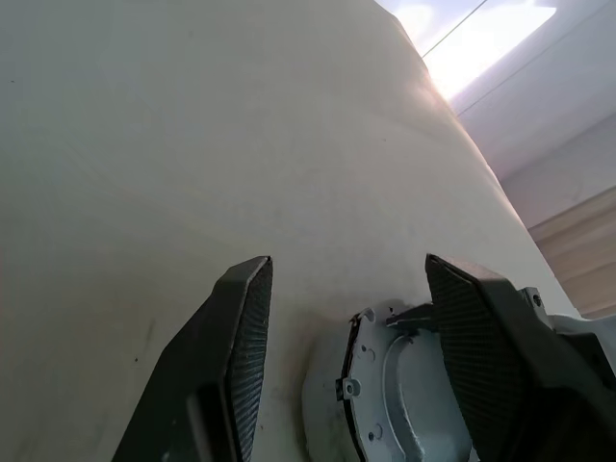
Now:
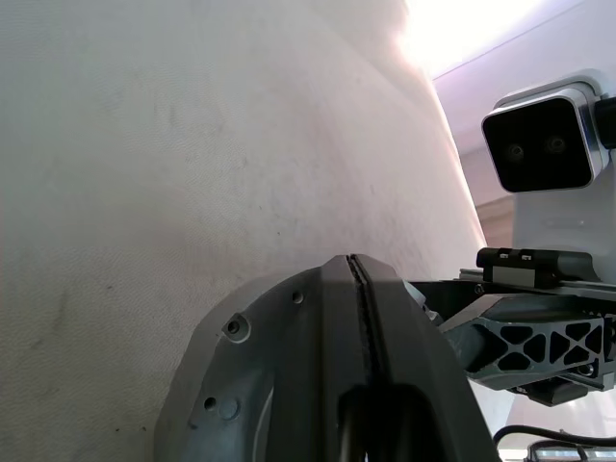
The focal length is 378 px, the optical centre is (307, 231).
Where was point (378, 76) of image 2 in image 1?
[403, 133]
